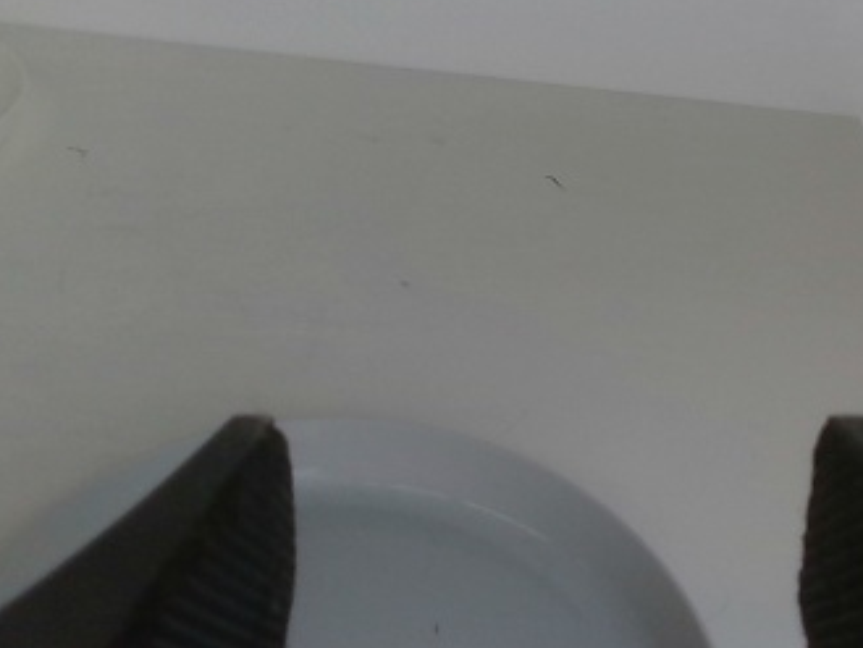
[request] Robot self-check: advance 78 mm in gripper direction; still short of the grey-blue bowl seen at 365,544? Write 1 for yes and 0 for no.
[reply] 1
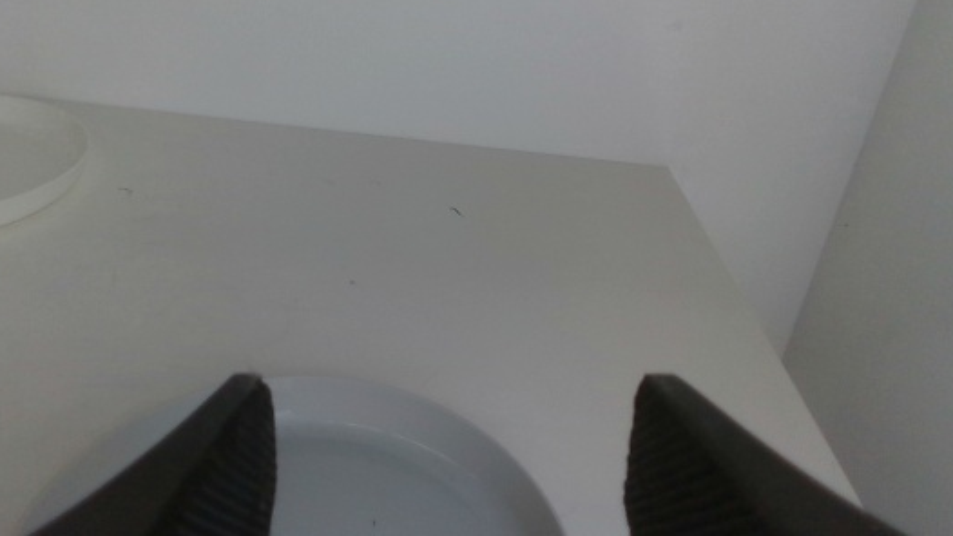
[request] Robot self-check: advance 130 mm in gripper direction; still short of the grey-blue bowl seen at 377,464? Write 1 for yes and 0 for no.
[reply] 1
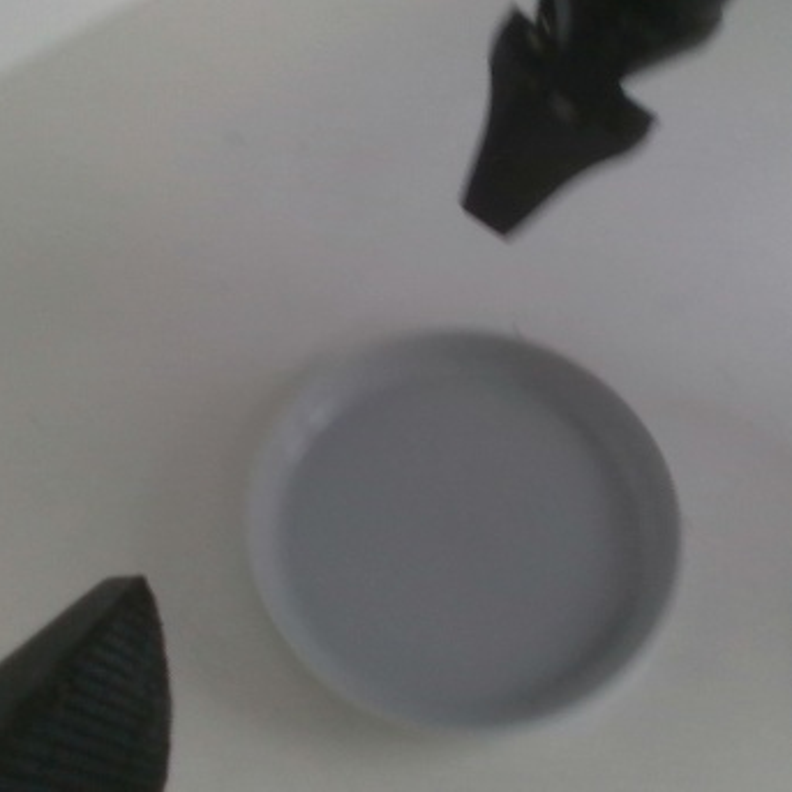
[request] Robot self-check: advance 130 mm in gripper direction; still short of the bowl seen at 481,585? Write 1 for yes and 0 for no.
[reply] 1
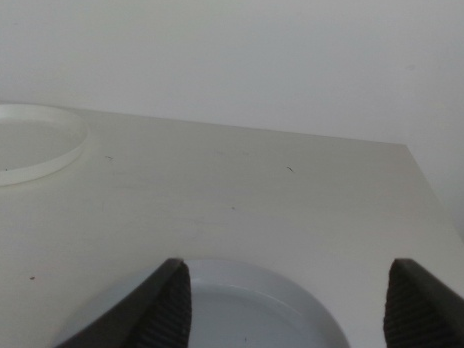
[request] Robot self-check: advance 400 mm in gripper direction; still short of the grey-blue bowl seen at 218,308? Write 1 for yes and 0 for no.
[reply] 0
